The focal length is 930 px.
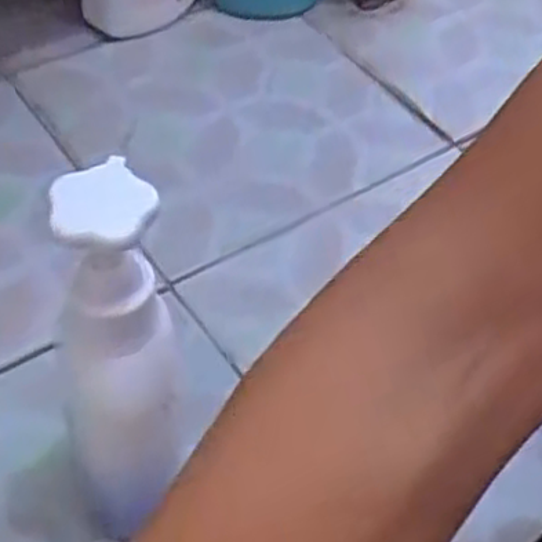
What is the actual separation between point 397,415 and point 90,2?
1.711ft

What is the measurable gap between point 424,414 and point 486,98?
0.510 m

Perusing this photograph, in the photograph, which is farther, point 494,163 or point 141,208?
point 141,208

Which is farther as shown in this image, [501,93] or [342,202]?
[501,93]

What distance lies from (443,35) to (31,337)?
0.411m

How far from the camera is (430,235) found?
0.809 ft

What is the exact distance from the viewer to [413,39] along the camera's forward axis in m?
0.741

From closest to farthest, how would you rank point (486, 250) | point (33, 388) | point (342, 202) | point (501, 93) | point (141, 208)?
1. point (486, 250)
2. point (141, 208)
3. point (33, 388)
4. point (342, 202)
5. point (501, 93)

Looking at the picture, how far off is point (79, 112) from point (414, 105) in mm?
249

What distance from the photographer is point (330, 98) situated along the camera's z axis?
2.280ft

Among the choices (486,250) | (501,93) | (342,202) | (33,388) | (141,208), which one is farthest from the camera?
(501,93)

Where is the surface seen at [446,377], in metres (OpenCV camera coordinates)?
(0.044, 0.026, 0.235)

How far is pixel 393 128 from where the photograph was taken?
67.6 cm

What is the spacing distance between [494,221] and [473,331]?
2.8 centimetres

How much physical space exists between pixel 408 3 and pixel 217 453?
1.960 feet

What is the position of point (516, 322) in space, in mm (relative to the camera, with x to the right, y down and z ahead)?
(61, 12, 230)

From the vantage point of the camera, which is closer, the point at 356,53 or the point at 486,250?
the point at 486,250

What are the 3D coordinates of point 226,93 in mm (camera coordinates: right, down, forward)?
(-33, -134, 693)

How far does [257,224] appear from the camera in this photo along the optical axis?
0.619 meters

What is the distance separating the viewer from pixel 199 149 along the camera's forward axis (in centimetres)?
65.2

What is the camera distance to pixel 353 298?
249 millimetres

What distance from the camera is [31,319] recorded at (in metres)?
0.560

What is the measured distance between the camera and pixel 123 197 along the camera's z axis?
350 millimetres
